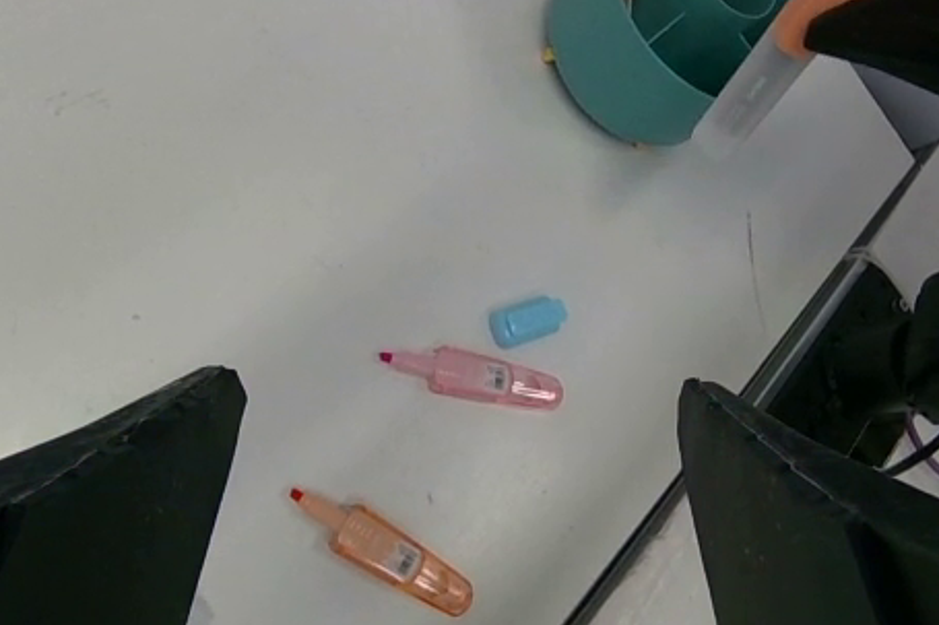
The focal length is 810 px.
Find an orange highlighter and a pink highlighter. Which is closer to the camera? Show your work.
Orange highlighter: pixel (366, 541), depth: about 41.1 cm
Pink highlighter: pixel (457, 372), depth: about 45.6 cm
Depths: 41.1 < 45.6
Closer to the camera: orange highlighter
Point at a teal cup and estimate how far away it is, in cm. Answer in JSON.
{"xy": [644, 62], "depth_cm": 47.1}
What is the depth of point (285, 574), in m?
0.401
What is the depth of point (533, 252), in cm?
51.1
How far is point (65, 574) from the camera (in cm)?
9.1
